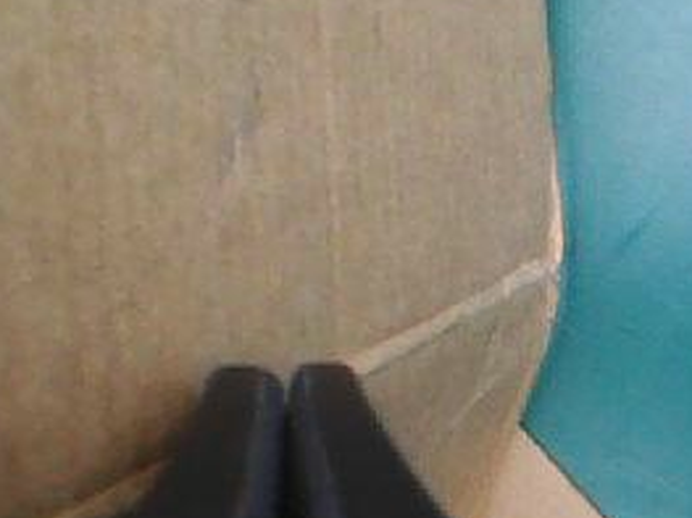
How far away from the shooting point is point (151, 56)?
12.6cm

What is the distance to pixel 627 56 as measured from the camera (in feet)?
0.809

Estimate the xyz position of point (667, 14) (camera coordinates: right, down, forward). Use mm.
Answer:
(60, -46, 244)

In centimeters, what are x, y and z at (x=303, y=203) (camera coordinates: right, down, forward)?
(-0.5, -0.7, 15.5)

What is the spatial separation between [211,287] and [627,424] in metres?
0.132

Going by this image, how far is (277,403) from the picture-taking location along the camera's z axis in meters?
0.111

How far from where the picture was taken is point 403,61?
182mm

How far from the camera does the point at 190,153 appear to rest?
0.133 m

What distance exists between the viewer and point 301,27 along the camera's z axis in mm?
155

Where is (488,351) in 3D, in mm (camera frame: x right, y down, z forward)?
(23, 15, 221)

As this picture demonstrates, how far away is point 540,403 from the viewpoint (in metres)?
0.253

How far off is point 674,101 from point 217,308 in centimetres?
13.5

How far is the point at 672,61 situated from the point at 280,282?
123mm

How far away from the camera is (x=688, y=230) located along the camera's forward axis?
244mm

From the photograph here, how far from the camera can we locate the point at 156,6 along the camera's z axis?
0.127 m

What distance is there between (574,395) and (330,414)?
15.0 centimetres

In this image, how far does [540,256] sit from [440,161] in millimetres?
51
